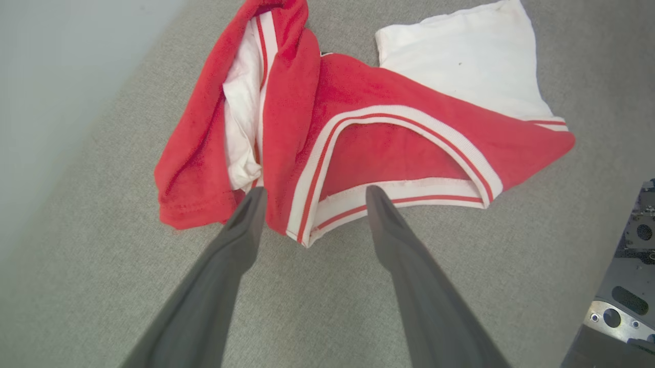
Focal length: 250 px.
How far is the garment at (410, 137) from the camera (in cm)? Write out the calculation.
Actual size ≈ 26.8 cm
Endpoints: (187, 106), (556, 158)
Apparent size = √((556 − 187)² + (158 − 106)²) = 373 px
Depth = focal length × actual size ÷ apparent size = 250 × 26.8 ÷ 373 = 18.0 cm
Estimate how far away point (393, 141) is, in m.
0.185
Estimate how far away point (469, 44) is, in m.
0.218
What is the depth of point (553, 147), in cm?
17.4
